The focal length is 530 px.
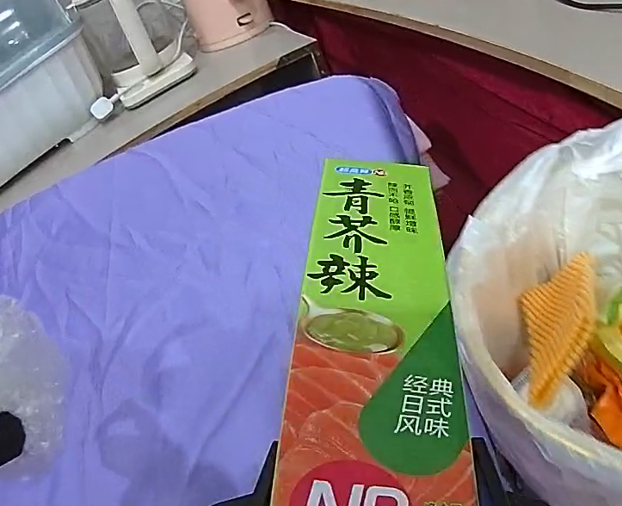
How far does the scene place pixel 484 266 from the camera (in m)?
0.31

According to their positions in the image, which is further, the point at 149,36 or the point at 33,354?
the point at 149,36

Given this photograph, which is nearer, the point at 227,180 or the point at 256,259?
the point at 256,259

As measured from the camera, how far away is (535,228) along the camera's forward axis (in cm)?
34.1

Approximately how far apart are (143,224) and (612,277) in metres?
0.43

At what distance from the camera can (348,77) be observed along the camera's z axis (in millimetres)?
595

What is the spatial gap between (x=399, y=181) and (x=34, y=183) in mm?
792

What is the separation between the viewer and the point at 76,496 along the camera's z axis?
0.30 meters

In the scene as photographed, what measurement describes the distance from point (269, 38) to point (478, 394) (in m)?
0.78

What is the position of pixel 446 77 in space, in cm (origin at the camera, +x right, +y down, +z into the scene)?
(18.2, -25.2, 70.7)

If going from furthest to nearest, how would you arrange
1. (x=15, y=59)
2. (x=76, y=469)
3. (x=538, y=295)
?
1. (x=15, y=59)
2. (x=538, y=295)
3. (x=76, y=469)

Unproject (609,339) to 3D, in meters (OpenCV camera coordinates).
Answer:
(0.189, 0.051, 0.298)

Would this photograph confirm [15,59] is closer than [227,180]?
No

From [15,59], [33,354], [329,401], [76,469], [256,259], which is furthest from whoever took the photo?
[15,59]

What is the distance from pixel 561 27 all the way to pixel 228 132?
0.37 m

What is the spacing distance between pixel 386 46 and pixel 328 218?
729 millimetres

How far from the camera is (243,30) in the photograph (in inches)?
35.29

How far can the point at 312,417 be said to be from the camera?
0.10 m

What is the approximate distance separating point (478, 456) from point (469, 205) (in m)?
0.81

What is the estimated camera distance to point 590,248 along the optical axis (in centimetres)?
36.8

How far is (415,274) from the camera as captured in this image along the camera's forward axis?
133 millimetres

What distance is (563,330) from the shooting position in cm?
26.4

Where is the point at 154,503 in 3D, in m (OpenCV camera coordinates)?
(-0.097, 0.144, 0.283)
